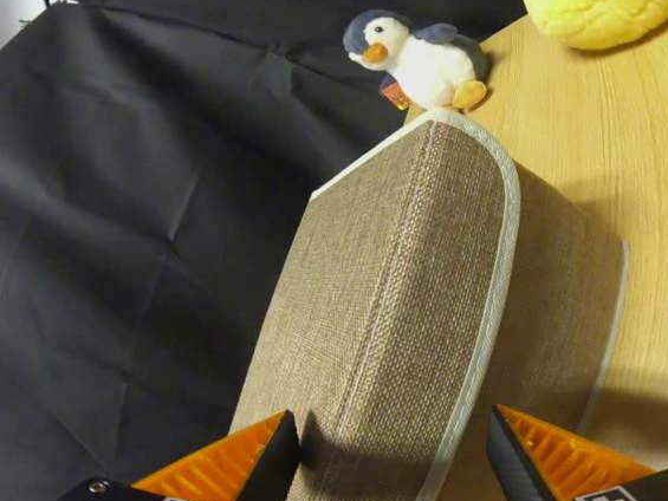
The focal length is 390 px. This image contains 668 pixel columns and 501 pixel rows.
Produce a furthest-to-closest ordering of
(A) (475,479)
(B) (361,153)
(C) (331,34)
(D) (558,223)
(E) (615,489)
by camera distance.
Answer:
1. (B) (361,153)
2. (C) (331,34)
3. (D) (558,223)
4. (A) (475,479)
5. (E) (615,489)

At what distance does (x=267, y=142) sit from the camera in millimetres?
965

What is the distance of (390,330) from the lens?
127 millimetres

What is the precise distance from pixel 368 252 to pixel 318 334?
51mm

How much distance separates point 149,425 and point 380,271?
37.25 inches

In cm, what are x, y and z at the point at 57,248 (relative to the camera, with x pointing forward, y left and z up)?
(80.2, 70.8, 1.0)

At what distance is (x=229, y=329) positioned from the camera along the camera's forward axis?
2.922ft

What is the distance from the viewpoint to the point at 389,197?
15.8 cm

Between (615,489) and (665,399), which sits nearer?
(615,489)

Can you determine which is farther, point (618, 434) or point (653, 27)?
point (653, 27)

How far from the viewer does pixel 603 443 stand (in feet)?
0.543

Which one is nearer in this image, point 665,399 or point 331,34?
point 665,399

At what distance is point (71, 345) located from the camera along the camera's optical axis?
0.768 meters

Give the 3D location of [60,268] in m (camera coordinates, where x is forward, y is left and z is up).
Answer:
(0.798, 0.692, -0.046)

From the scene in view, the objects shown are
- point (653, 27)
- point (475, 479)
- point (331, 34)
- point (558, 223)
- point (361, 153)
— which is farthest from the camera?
point (361, 153)

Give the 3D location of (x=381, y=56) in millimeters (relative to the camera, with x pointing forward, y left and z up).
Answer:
(457, -54, 299)

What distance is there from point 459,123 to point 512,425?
137 millimetres

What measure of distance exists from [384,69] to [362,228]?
430 millimetres

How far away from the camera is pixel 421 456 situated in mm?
122

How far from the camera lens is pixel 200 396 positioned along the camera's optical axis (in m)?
0.846

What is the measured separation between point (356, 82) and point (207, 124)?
0.405 m

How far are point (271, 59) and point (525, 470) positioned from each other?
3.475 ft

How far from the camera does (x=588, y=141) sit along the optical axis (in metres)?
0.279
